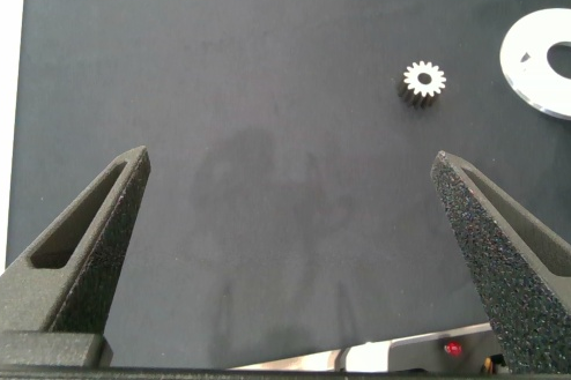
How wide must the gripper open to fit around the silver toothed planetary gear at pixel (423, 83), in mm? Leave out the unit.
41

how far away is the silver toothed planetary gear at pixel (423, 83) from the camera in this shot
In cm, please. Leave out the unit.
40.0

